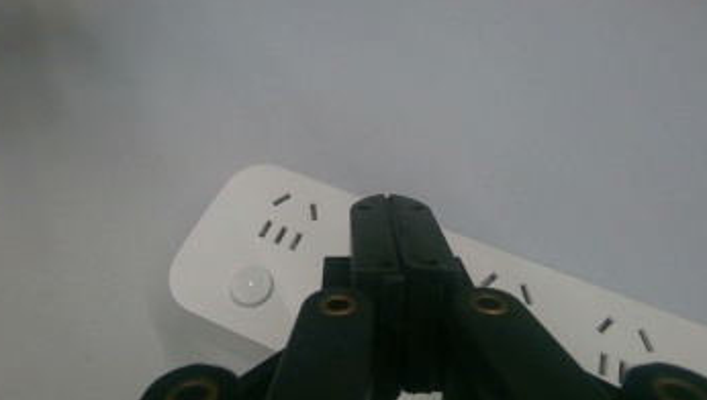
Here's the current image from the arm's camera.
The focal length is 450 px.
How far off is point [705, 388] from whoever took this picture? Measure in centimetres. 5.6 centimeters
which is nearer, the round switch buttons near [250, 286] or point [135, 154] the round switch buttons near [250, 286]
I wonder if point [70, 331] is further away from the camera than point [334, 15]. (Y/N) N
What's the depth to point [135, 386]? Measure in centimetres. 16.4 centimeters
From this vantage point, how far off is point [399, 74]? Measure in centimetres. 27.0 centimeters
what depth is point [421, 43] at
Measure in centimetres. 28.7 centimeters
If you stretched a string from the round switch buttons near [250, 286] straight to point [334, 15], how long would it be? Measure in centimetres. 21.1 centimeters
